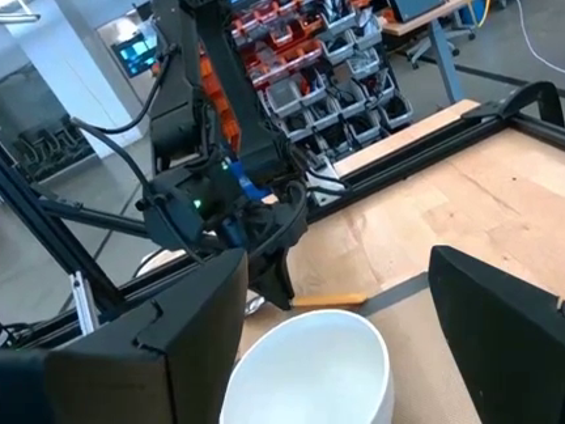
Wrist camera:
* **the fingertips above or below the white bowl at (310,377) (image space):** Above.
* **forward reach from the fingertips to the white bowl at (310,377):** 225 mm.
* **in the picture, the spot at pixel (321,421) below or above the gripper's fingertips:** Below.
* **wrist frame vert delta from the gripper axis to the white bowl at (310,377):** 258 mm down.
